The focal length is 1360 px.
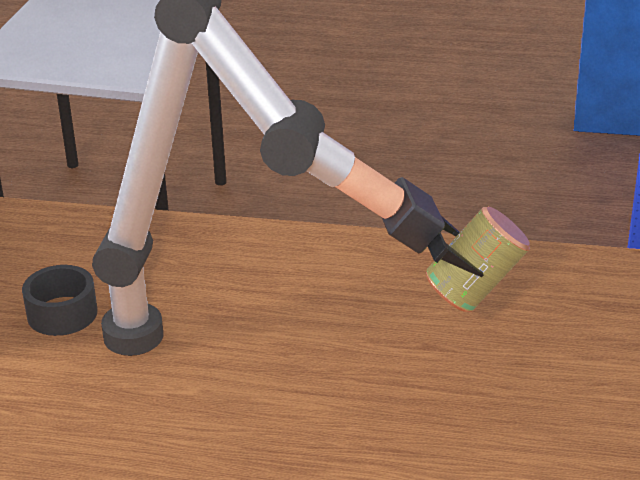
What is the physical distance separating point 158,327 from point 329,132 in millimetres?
1745

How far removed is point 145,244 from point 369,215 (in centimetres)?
146.3

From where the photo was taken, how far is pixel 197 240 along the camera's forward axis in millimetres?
1978

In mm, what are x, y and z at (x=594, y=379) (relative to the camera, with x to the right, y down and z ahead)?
(344, 175, 1707)

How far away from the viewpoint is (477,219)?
159.3 cm

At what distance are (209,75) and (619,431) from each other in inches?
66.65

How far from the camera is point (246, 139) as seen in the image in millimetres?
3431

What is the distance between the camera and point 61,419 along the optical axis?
5.471ft

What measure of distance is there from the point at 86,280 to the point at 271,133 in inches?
18.64

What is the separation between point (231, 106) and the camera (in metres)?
3.57

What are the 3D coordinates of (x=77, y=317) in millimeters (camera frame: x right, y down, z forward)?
(-320, 102, 1798)

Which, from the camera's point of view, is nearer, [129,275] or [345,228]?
[129,275]

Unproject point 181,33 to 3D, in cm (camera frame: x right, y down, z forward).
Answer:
(-15.1, -22.5, 148.4)

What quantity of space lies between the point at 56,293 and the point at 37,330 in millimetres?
76

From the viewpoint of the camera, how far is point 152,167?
160.8cm

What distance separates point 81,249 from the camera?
196.6 centimetres

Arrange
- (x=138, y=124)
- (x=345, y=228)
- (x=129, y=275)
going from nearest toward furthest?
(x=138, y=124)
(x=129, y=275)
(x=345, y=228)

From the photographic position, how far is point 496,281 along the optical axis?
63.12 inches

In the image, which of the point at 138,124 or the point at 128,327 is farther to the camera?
the point at 128,327

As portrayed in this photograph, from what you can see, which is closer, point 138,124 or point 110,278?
point 138,124

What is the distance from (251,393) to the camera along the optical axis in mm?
1699

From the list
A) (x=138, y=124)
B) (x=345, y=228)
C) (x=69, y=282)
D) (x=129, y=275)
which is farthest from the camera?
(x=345, y=228)

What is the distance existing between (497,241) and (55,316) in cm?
59.9
